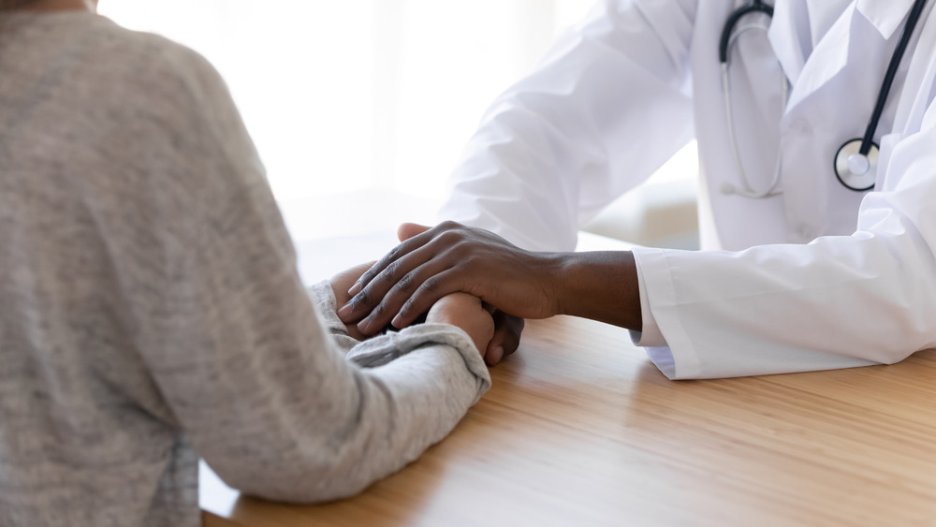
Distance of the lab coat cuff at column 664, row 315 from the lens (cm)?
122.2cm

